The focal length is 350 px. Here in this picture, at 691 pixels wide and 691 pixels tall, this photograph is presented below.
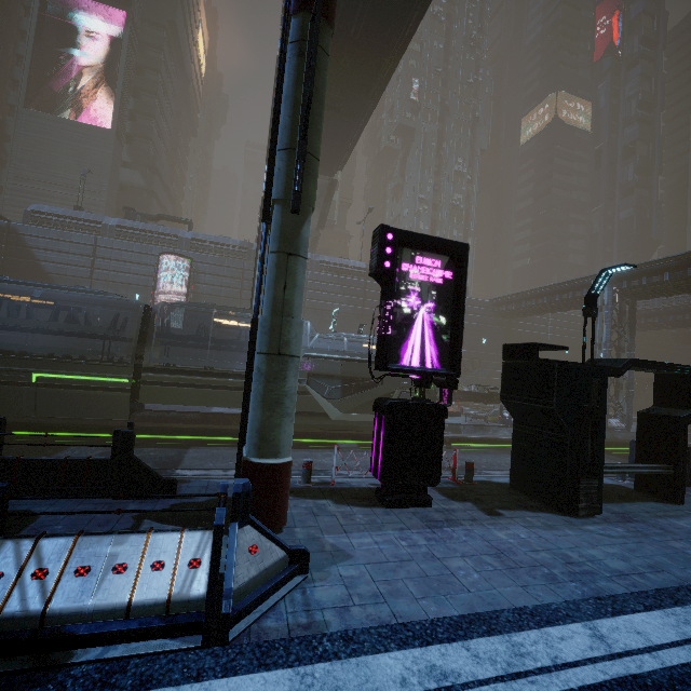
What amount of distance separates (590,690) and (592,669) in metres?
0.32

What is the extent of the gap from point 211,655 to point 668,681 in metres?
4.63

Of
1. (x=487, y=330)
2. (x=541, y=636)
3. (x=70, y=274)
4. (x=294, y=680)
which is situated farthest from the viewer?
(x=487, y=330)

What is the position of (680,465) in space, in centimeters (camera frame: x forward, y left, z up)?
(936, -908, -326)

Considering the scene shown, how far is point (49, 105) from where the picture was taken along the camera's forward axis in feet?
164

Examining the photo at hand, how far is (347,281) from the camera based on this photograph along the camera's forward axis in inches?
1380

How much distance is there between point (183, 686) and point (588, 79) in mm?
95619

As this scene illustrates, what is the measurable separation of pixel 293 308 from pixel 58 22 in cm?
6934

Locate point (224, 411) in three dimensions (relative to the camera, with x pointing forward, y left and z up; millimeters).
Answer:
(17984, 6323, -3456)

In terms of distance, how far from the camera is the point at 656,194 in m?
60.7

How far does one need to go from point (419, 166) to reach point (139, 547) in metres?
60.0

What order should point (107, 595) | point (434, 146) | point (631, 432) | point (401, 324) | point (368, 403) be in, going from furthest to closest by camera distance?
1. point (434, 146)
2. point (631, 432)
3. point (368, 403)
4. point (401, 324)
5. point (107, 595)

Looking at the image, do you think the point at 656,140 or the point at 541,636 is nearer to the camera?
the point at 541,636

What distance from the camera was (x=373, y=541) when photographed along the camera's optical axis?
5859mm

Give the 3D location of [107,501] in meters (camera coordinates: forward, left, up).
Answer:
(6.47, 4.46, -2.92)

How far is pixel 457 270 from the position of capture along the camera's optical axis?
8.16 m

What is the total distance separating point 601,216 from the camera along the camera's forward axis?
2462 inches

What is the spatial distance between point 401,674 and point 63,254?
3598 centimetres

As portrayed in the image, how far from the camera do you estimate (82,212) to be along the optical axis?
29.6 metres

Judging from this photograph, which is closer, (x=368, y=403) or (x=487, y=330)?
(x=368, y=403)

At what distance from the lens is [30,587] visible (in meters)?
3.43

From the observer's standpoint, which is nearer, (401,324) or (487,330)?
(401,324)

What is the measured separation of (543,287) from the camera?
33.1 m
